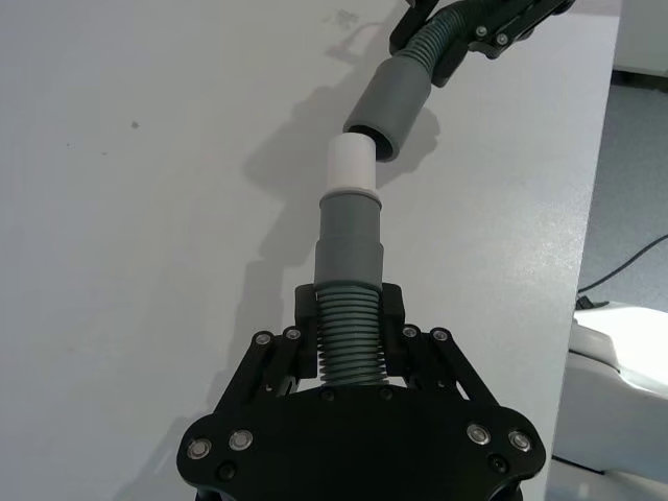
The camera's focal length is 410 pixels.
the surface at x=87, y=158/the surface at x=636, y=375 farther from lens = surface at x=636, y=375
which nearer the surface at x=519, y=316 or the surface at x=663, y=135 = surface at x=519, y=316
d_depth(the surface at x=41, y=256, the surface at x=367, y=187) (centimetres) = 11.0
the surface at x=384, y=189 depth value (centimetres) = 31.0
